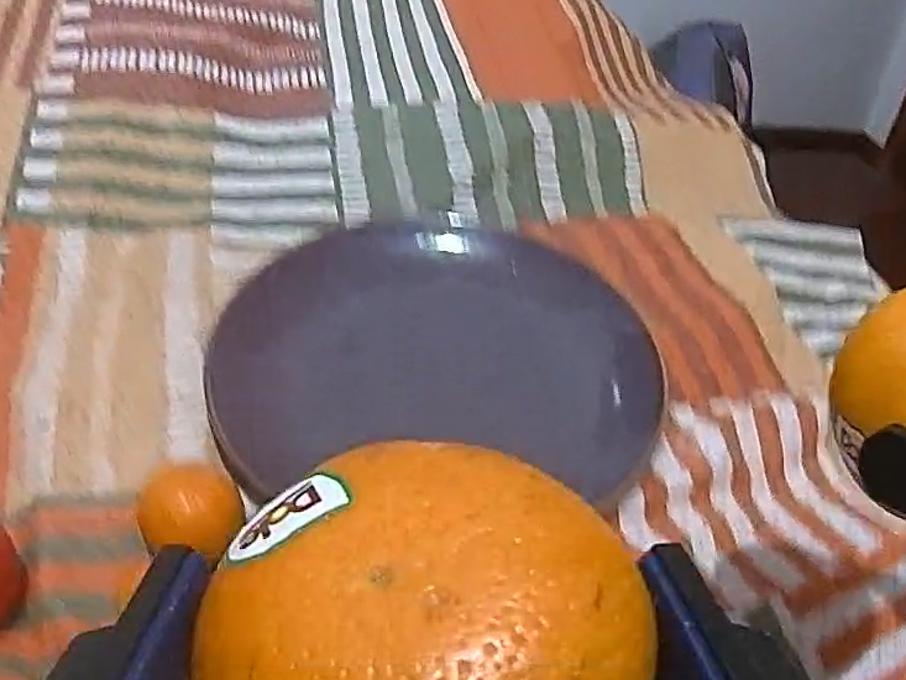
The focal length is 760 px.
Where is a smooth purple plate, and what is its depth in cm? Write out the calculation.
Pixel: (436, 355)
Endpoints: (205, 362), (663, 368)
Span in the image = sqrt((663 - 205)^2 + (368 - 362)^2) = 458 px
Physical span ≈ 19.5 cm
Distance = focal length * physical span / span in the image = 760 * 19.5 / 458 = 32.4 cm
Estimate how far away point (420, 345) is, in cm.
34.1
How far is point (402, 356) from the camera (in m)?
0.336
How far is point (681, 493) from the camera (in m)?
0.288
